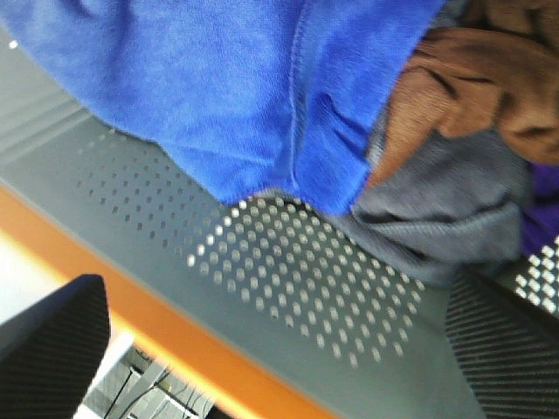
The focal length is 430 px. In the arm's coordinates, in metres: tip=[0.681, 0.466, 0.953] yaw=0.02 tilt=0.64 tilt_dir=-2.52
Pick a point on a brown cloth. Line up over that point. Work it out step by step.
Brown cloth: pixel (472, 78)
Spot straight below the gripper: (438, 79)
Error right in the image: about 0.015 m
Error up in the image: about 0.002 m
Image right, in the arm's axes = (cos(yaw), sin(yaw)) = (cos(0.02), sin(0.02)) = (1.000, 0.020)
Image up, in the arm's axes = (-sin(yaw), cos(yaw)) = (-0.020, 1.000)
Move = error right * image right + error up * image up = 0.015 * (1.000, 0.020) + 0.002 * (-0.020, 1.000) = (0.015, 0.002) m
Target = tip + move = (0.681, 0.466) + (0.015, 0.002) = (0.696, 0.468) m
Length of the move = sqrt(0.015^2 + 0.002^2) = 0.015 m
Lined up to begin with (within 0.02 m)? 0.015 < 0.02, so yes
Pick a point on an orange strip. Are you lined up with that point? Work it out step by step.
Orange strip: pixel (175, 336)
Spot straight below the gripper: (438, 79)
Error right in the image: about -0.076 m
Error up in the image: about -0.114 m
Image right, in the arm's axes = (cos(yaw), sin(yaw)) = (cos(0.02), sin(0.02)) = (1.000, 0.020)
Image up, in the arm's axes = (-sin(yaw), cos(yaw)) = (-0.020, 1.000)
Move = error right * image right + error up * image up = -0.076 * (1.000, 0.020) + (-0.114) * (-0.020, 1.000) = (-0.074, -0.116) m
Target = tip + move = (0.681, 0.466) + (-0.074, -0.116) = (0.607, 0.350) m
Length of the move = sqrt((-0.074)^2 + (-0.116)^2) = 0.138 m
Lined up (within 0.02 m)? 0.138 >= 0.02, so no
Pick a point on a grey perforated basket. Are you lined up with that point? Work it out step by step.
Grey perforated basket: pixel (297, 270)
Spot straight below the gripper: (438, 79)
Error right in the image: about -0.043 m
Error up in the image: about -0.121 m
Image right, in the arm's axes = (cos(yaw), sin(yaw)) = (cos(0.02), sin(0.02)) = (1.000, 0.020)
Image up, in the arm's axes = (-sin(yaw), cos(yaw)) = (-0.020, 1.000)
Move = error right * image right + error up * image up = -0.043 * (1.000, 0.020) + (-0.121) * (-0.020, 1.000) = (-0.041, -0.122) m
Target = tip + move = (0.681, 0.466) + (-0.041, -0.122) = (0.640, 0.344) m
Length of the move = sqrt((-0.041)^2 + (-0.122)^2) = 0.129 m
Lined up (within 0.02 m)? 0.129 >= 0.02, so no
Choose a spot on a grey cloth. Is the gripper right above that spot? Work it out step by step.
Grey cloth: pixel (453, 209)
Spot straight below the gripper: (438, 79)
Error right in the image: about 0.031 m
Error up in the image: about -0.060 m
Image right, in the arm's axes = (cos(yaw), sin(yaw)) = (cos(0.02), sin(0.02)) = (1.000, 0.020)
Image up, in the arm's axes = (-sin(yaw), cos(yaw)) = (-0.020, 1.000)
Move = error right * image right + error up * image up = 0.031 * (1.000, 0.020) + (-0.060) * (-0.020, 1.000) = (0.032, -0.059) m
Target = tip + move = (0.681, 0.466) + (0.032, -0.059) = (0.713, 0.407) m
Length of the move = sqrt(0.032^2 + (-0.059)^2) = 0.067 m
Lined up (within 0.02 m)? 0.067 >= 0.02, so no
